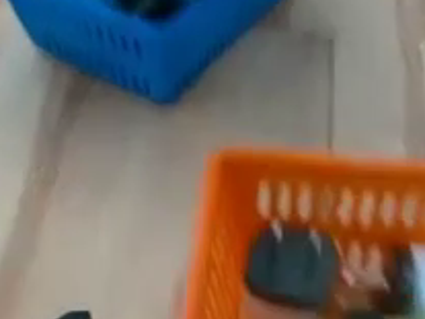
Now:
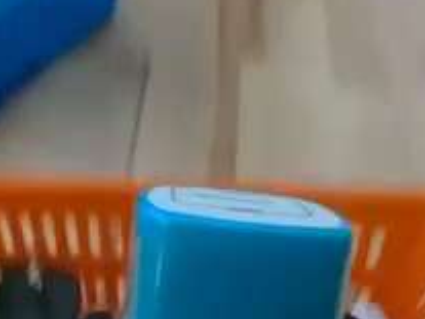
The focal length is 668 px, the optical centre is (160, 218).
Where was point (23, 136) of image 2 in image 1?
[224, 106]
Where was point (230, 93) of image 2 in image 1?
[416, 74]
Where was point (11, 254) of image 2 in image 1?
[266, 216]
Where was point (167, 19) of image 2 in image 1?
out of view
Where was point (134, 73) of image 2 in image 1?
[320, 49]
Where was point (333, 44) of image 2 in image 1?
out of view
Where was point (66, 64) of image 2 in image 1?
[253, 38]
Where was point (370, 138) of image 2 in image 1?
out of view
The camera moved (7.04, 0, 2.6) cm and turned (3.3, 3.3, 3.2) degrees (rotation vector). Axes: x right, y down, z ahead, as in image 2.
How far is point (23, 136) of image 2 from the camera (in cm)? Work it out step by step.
Match in image 1: (224, 106)
Lens distortion: small
Corrected for the turn = (224, 106) rotated by (-3.3, -3.3, -3.2) degrees = (180, 143)
Parallax in x = 180 - 23 = 157 px
Pixels from centre = 180 - 160 = 20 px
Depth = (focal length * move right - pixels from centre * move ahead) / parallax = (668 * 7.04 - 20 * 2.6) / 157 = (4702.72 - 52) / 157 = 4650.72 / 157 = 29.6 cm
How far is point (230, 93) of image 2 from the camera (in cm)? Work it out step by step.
Match in image 1: (416, 74)
Lens distortion: small
Corrected for the turn = (416, 74) rotated by (-3.3, -3.3, -3.2) degrees = (363, 104)
Parallax in x = 363 - 230 = 133 px
Pixels from centre = 363 - 160 = 203 px
Depth = (focal length * move right - pixels from centre * move ahead) / parallax = (668 * 7.04 - 203 * 2.6) / 133 = (4702.72 - 527.8) / 133 = 4174.92 / 133 = 31.4 cm
